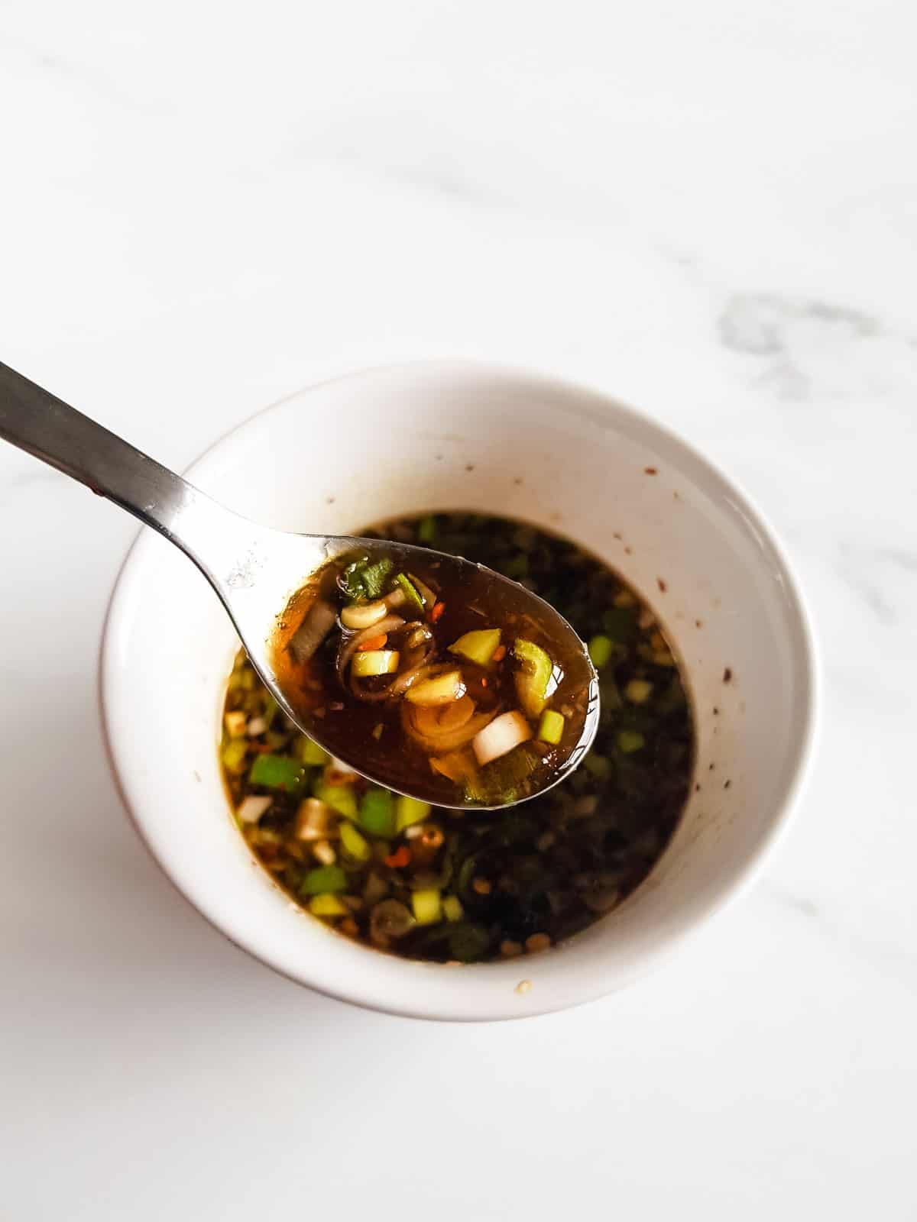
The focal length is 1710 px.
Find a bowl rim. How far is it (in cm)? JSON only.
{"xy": [596, 415], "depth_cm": 26.2}
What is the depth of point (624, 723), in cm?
29.0
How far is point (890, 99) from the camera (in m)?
0.330
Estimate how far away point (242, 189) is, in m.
0.318
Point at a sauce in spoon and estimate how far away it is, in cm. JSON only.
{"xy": [435, 676], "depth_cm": 26.7}
